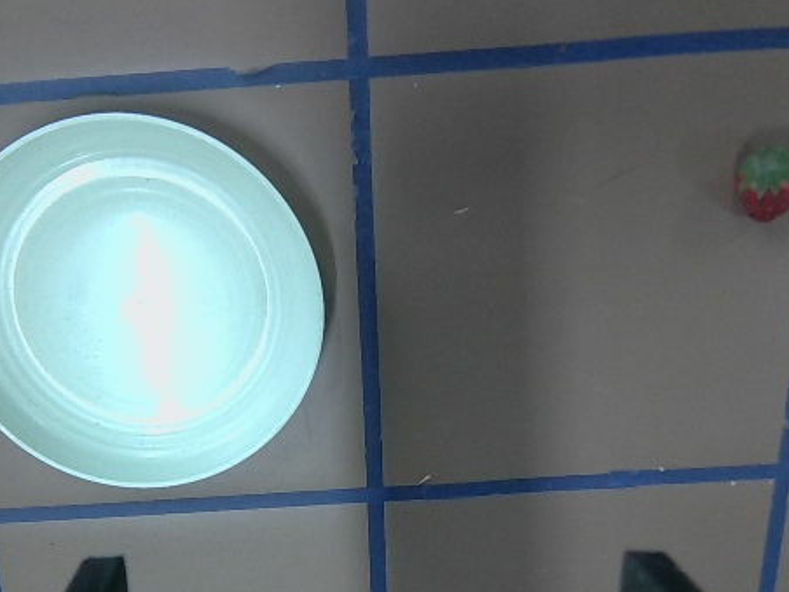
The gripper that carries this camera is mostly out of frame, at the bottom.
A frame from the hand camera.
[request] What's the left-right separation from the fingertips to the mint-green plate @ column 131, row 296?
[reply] Left: 0.115 m
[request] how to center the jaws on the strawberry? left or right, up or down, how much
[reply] Right: 0.202 m, up: 0.079 m
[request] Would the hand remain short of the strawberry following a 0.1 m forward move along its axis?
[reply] Yep
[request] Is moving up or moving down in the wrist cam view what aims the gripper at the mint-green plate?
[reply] Up
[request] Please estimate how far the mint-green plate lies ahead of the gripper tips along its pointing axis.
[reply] 0.282 m
